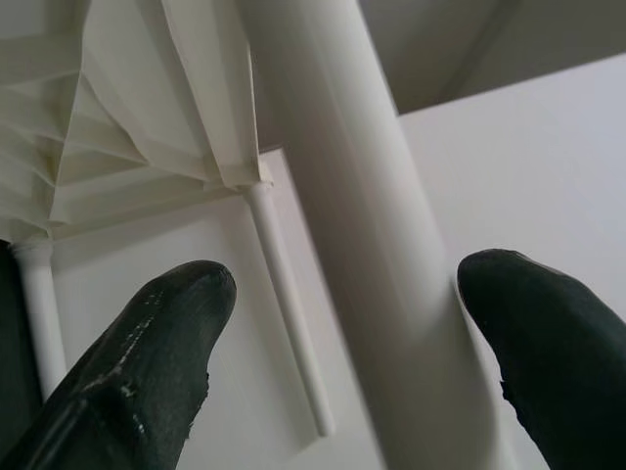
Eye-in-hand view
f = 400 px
Give me the depth of point 610,332. Report lengths in millimetres. Number only. 62
Let me check the distance from point 539,289 to point 486,430. Report lengths in millimetres. Number only. 35
Determine the distance from point 379,112 to point 409,272. Report lengths in millimetres. Number only. 36
Give the depth of point 201,303 relative to the camera. Report lengths in millimetres. Number only. 80
